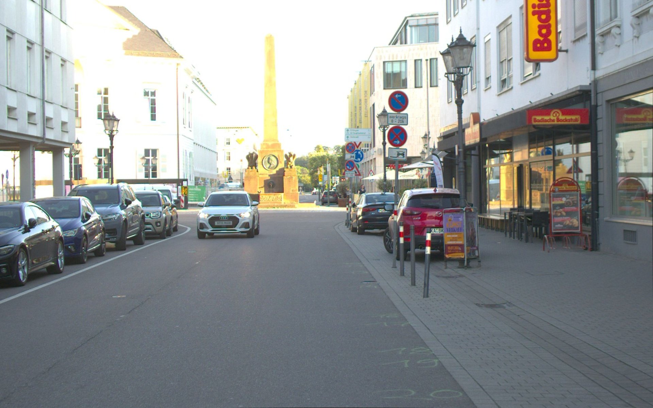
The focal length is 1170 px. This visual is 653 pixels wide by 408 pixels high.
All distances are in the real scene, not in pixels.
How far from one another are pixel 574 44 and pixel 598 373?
67.0 ft

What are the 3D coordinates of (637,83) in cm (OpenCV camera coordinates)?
(635, -234, 2358)

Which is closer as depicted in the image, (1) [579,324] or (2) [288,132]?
(1) [579,324]

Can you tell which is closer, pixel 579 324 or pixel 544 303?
pixel 579 324

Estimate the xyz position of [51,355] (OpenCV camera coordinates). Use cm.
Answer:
(-254, 143, 1085)

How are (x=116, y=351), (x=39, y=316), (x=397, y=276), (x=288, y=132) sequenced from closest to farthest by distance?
(x=116, y=351)
(x=39, y=316)
(x=397, y=276)
(x=288, y=132)

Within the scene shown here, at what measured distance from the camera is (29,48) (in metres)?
44.0

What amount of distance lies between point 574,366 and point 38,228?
1220 cm

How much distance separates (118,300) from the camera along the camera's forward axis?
53.5ft

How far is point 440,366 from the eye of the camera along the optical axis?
10.2m

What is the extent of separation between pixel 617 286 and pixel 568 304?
2.54 meters

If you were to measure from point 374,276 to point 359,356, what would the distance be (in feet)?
31.7

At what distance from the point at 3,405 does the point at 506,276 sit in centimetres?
1333

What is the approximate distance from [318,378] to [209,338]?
113 inches

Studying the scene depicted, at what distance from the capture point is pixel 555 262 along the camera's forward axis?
23299 mm

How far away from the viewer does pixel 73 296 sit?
1728 cm

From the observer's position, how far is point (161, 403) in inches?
332

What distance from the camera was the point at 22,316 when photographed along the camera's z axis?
47.9ft

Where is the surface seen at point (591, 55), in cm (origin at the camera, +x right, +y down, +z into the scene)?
(634, -340, 2765)

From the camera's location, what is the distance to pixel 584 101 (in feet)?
86.2

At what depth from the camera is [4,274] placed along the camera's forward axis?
55.1ft

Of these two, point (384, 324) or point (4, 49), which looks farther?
point (4, 49)

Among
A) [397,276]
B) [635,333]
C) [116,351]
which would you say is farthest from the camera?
[397,276]
